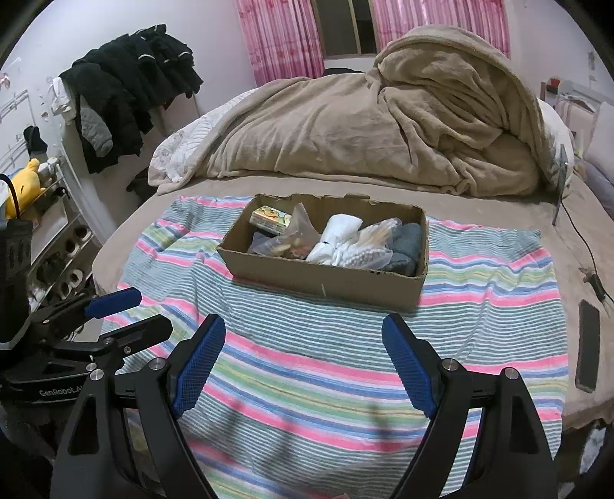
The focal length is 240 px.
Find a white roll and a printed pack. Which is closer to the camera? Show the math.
White roll: pixel (338, 234), depth ≈ 29.0 cm
Printed pack: pixel (270, 219), depth ≈ 34.0 cm
Comparison: 29.0 < 34.0
Closer to the camera: white roll
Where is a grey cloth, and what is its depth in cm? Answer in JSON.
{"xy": [406, 243], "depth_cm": 26.4}
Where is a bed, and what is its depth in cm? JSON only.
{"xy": [499, 195], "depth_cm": 43.1}
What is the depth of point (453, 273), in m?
0.277
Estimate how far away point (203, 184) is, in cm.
67.0
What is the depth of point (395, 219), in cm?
27.4
